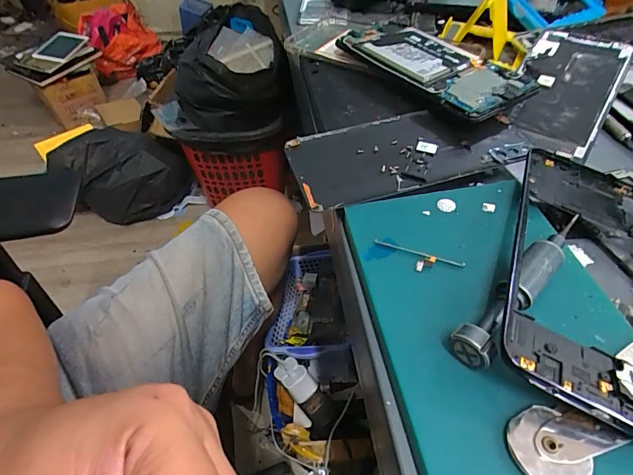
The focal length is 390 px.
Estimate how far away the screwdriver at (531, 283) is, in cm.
17.5
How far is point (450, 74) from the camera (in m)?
0.295
